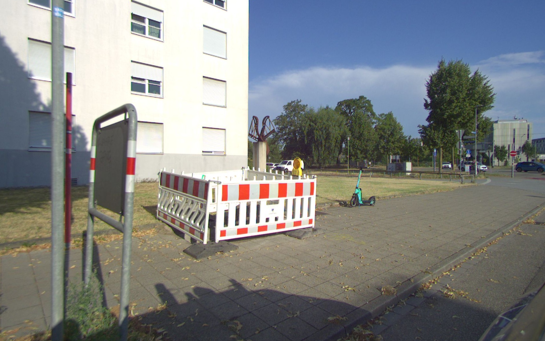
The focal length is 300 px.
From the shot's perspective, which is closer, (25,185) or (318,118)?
(25,185)

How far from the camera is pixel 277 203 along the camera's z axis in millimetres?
6769

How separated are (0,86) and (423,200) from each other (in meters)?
16.0

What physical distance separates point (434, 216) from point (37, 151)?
45.9ft

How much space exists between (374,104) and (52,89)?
56.5 meters

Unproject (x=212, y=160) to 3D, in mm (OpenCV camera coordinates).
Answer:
(-3340, -547, 16861)

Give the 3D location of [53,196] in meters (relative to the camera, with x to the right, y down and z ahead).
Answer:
(-6.69, 0.77, 9.07)

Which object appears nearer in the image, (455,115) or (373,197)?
(373,197)

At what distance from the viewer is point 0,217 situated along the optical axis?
6.08 meters

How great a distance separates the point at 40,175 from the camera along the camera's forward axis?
11.6 meters

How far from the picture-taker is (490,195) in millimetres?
13138

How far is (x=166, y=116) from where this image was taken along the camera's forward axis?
15028 mm

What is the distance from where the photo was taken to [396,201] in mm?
10682

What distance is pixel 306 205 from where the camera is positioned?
339 inches

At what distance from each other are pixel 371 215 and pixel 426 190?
784 cm

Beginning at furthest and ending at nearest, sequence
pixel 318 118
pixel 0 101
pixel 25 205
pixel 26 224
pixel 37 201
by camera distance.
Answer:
pixel 318 118
pixel 0 101
pixel 37 201
pixel 25 205
pixel 26 224

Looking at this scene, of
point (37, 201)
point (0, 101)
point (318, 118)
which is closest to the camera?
point (37, 201)

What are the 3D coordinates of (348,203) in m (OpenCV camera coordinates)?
(2.38, 1.00, 9.57)

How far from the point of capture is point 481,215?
8.44m

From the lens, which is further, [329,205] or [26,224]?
[329,205]

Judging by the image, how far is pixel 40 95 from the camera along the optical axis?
38.1 ft

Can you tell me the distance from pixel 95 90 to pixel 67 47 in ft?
43.2

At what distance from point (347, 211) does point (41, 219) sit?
7.16 m
